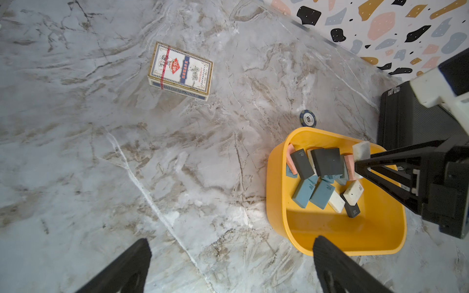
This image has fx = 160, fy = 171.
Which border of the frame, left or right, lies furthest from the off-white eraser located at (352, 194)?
left
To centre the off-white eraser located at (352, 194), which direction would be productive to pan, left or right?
right
